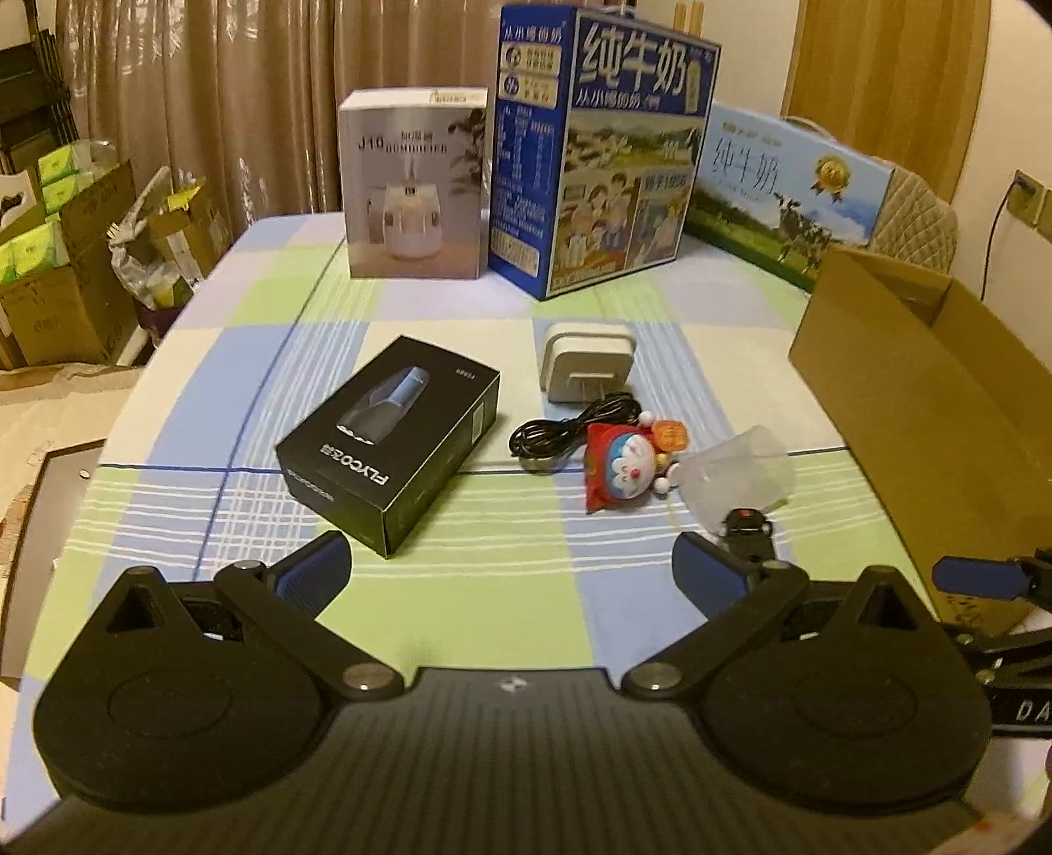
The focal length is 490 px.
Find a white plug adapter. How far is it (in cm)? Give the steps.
Pixel: (586, 363)
Edges: (541, 361), (632, 364)
Size in pixels = sqrt((632 - 541)^2 + (364 - 361)^2) = 91 px
True size: about 6.2 cm
Distance from the camera = focal length * true size / size in pixels = 490 * 6.2 / 91 = 33.4 cm
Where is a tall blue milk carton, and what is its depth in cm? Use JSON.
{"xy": [604, 102], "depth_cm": 35.3}
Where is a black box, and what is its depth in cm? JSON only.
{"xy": [374, 455], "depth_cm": 25.6}
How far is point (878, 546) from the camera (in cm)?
27.4
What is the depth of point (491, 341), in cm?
41.2
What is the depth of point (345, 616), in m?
0.231
